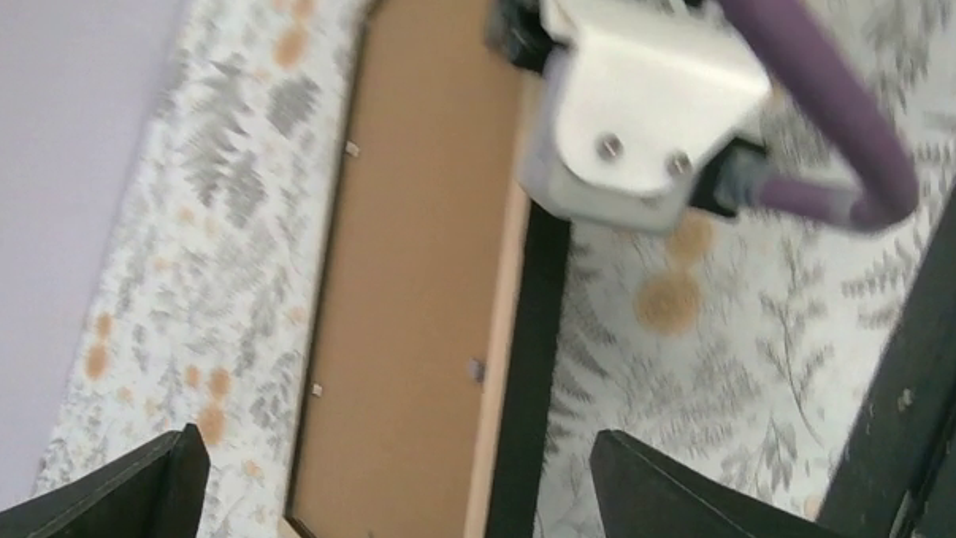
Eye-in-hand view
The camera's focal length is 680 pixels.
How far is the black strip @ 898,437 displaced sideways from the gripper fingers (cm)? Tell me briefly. Best guess: 25.0 centimeters to the right.
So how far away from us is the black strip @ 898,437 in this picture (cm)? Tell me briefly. It's roughly 34.3 centimeters from the lens.
